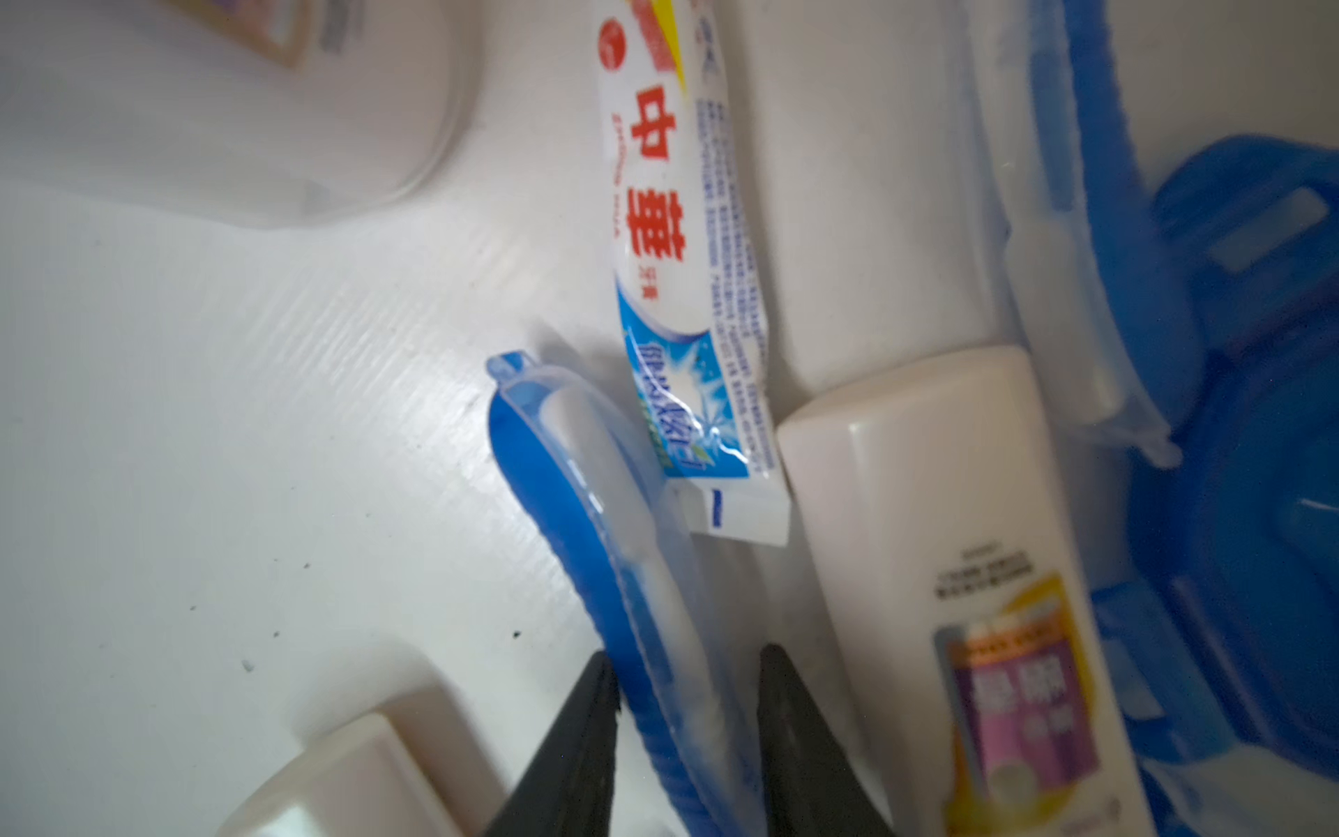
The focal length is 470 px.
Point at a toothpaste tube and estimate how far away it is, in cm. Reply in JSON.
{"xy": [685, 268], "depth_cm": 8.0}
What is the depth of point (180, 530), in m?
0.102
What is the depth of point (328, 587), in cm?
10.2
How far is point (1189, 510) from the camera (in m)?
0.081
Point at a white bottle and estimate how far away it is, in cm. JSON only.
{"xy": [959, 754], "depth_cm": 7.2}
